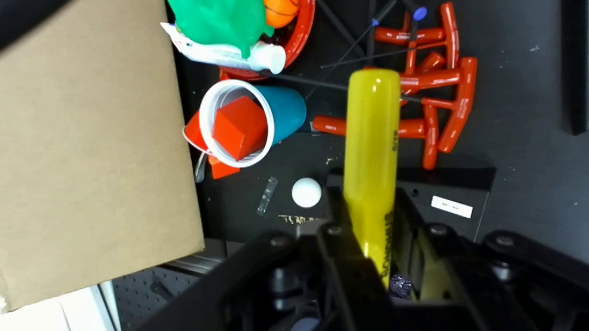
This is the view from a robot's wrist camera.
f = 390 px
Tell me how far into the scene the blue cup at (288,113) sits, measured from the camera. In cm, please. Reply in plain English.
It's roughly 47.6 cm from the lens.
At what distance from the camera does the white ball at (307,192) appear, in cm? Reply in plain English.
52.3 cm.
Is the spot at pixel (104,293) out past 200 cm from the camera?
No
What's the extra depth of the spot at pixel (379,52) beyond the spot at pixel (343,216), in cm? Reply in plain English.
The spot at pixel (379,52) sits 31.7 cm further back.
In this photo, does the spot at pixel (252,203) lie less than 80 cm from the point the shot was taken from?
Yes
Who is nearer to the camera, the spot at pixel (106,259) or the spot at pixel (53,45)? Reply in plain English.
The spot at pixel (53,45) is in front.
